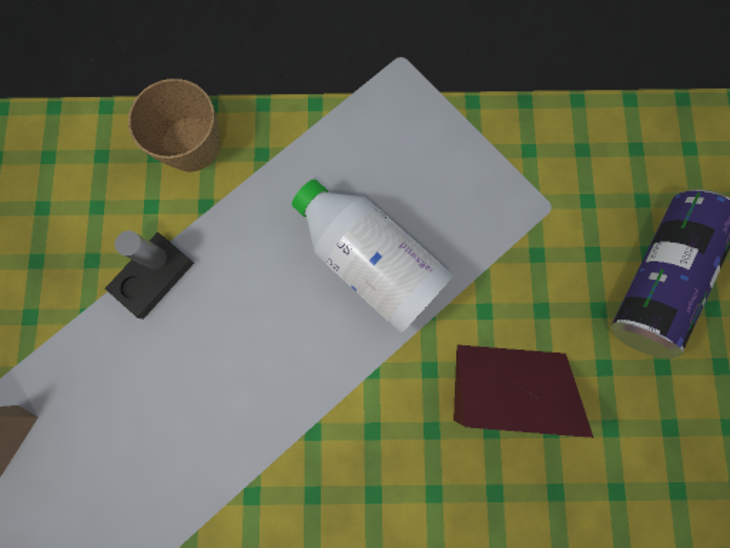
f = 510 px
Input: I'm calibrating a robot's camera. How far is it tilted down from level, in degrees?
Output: ~79 degrees.
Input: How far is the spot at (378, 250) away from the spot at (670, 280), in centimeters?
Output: ~22.5 cm.
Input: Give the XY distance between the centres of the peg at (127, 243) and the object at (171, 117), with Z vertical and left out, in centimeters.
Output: ~11.0 cm.
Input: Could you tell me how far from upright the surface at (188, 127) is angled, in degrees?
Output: ~90 degrees.
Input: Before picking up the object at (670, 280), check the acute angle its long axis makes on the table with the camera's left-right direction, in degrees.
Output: ~60 degrees.
